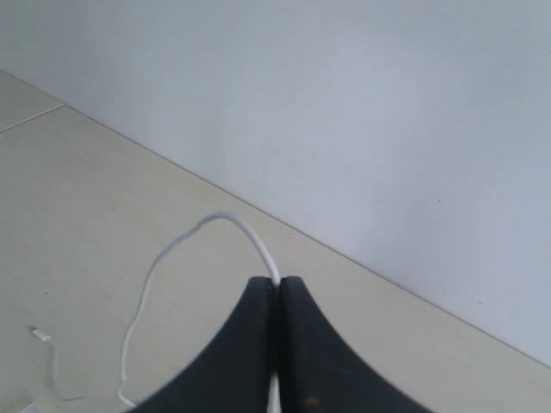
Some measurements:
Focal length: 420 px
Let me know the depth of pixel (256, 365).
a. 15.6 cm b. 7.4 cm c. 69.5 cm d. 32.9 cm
b.
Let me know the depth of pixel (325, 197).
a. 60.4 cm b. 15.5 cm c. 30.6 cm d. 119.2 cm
a.
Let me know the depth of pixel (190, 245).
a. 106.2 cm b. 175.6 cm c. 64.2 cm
c.
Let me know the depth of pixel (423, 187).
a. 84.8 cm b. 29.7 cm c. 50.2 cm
c.
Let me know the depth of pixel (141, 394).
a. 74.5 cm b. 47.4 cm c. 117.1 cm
b.
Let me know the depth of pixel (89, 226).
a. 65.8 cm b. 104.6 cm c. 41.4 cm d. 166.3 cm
a.
